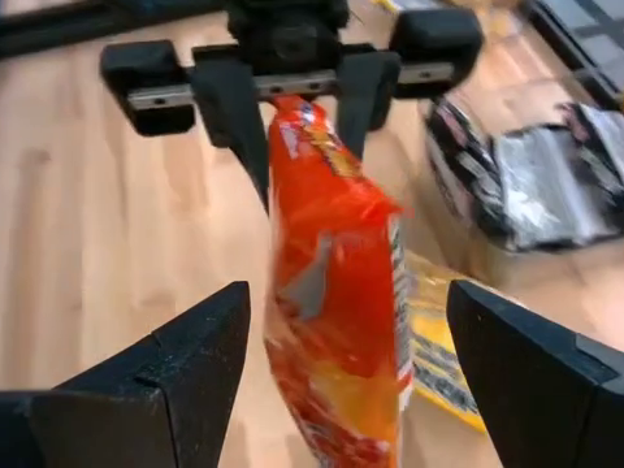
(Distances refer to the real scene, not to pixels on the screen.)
- Measure how far pixel x=317, y=178 and pixel x=115, y=177 are from each other. A rough figure will do.
- About 0.44 meters apart.
- Estimate how far from the lens pixel x=317, y=178 is. A rough figure will do.
- Looks like 0.11 meters.
- Could you estimate how far pixel x=115, y=177 is from the camera? A rough figure will do.
- About 0.48 meters.
- Which one is less deep in the scene, pixel x=596, y=372 or pixel x=321, y=128?
- Pixel x=596, y=372.
